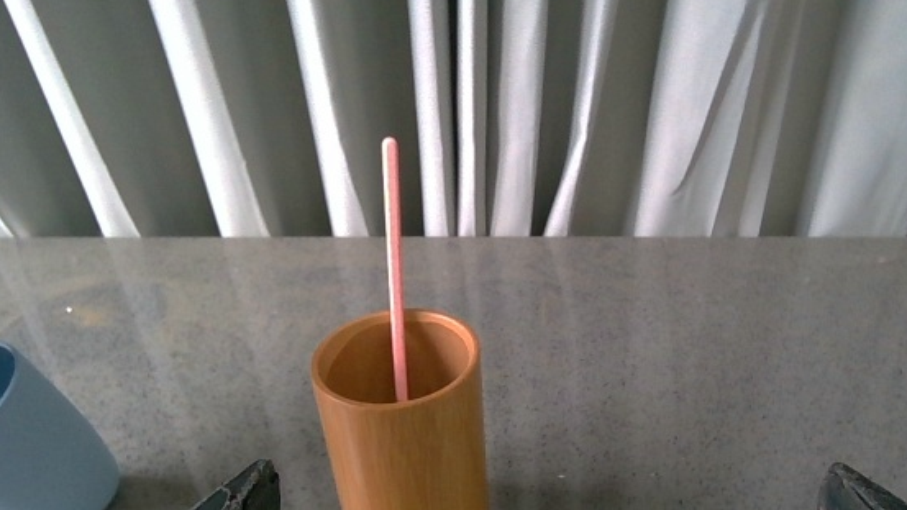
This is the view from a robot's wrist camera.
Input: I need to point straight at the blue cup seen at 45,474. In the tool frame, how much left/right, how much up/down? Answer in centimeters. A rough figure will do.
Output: To line the gripper up with the blue cup seen at 45,474 in its own frame, it should move 26 cm left and 18 cm down.
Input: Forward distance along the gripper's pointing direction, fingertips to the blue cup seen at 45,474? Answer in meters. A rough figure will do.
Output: The fingertips would draw even with the blue cup seen at 45,474 after a forward move of 0.20 m.
